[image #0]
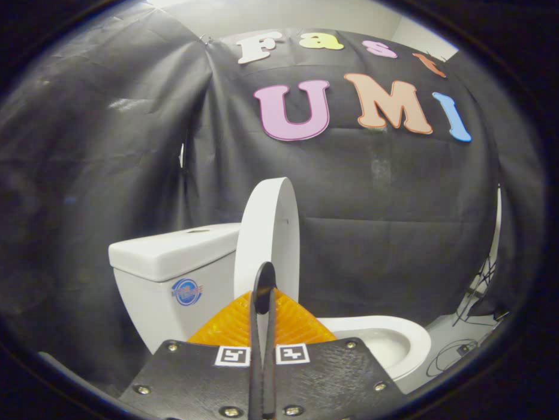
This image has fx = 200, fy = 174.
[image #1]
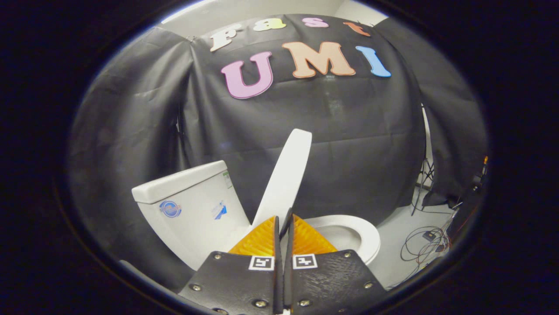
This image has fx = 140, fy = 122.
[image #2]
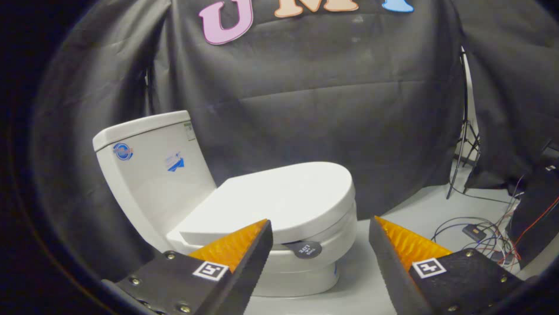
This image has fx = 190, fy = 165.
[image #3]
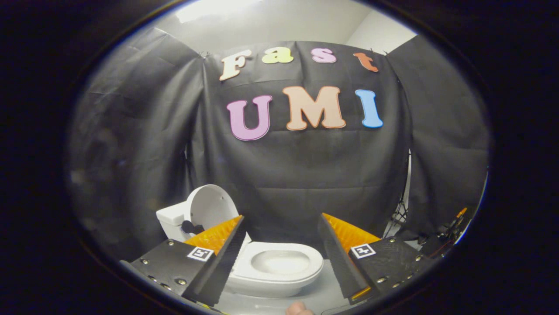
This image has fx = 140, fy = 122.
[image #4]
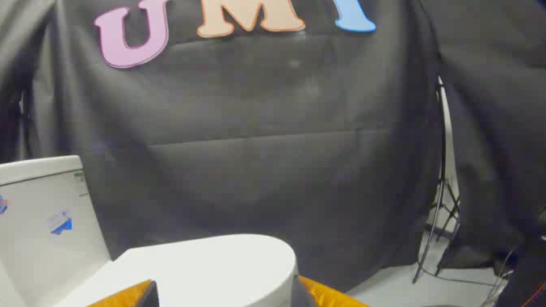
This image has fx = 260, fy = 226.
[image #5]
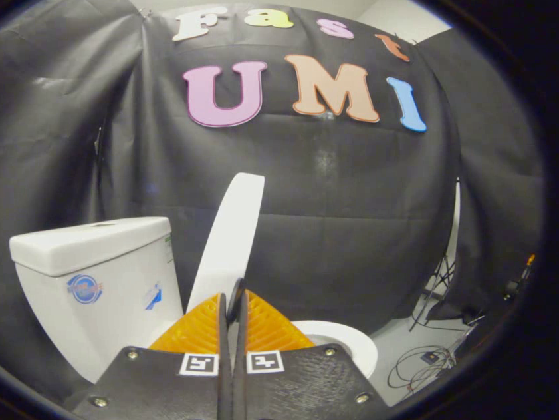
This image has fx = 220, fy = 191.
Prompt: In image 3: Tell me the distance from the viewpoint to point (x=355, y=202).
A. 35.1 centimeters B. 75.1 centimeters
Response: B

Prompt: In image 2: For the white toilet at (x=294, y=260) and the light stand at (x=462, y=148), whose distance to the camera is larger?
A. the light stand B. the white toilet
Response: A

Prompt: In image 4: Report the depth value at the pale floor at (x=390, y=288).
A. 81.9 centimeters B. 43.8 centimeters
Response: A

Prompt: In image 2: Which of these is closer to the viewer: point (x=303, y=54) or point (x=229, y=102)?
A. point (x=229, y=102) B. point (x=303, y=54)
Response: B

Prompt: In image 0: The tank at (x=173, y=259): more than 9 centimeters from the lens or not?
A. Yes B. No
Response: A

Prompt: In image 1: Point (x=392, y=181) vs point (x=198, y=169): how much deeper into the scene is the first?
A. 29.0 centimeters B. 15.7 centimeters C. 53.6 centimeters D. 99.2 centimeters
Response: A

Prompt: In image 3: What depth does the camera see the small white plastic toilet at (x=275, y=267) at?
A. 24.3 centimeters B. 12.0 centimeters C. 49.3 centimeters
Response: C

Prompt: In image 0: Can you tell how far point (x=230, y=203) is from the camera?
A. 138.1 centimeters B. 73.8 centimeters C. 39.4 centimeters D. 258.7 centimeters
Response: B

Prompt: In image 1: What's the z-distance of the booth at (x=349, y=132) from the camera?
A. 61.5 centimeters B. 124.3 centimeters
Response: A

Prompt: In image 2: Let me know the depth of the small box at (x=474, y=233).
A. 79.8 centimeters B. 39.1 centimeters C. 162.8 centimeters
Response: B

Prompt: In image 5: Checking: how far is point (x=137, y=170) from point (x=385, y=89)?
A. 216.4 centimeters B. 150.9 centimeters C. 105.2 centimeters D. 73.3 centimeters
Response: C

